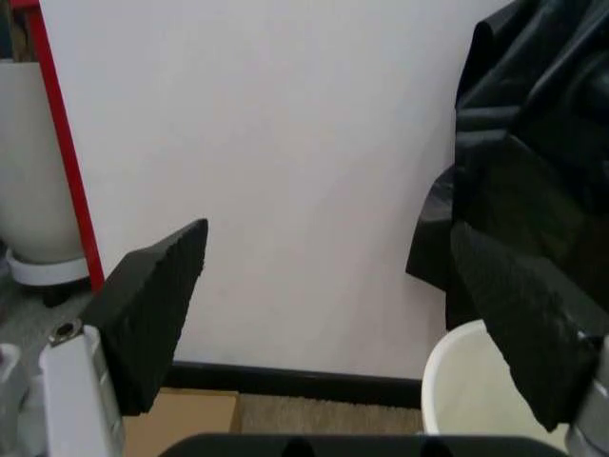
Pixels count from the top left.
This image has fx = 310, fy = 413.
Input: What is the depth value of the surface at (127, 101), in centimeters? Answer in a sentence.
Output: The surface at (127, 101) sits about 45.7 centimetres away.
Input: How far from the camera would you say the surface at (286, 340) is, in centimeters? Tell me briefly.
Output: Estimated at 52.8 centimetres.
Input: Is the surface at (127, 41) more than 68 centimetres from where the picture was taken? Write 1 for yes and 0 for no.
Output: 0
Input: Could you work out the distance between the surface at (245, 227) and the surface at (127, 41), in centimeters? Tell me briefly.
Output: Roughly 25.7 centimetres.
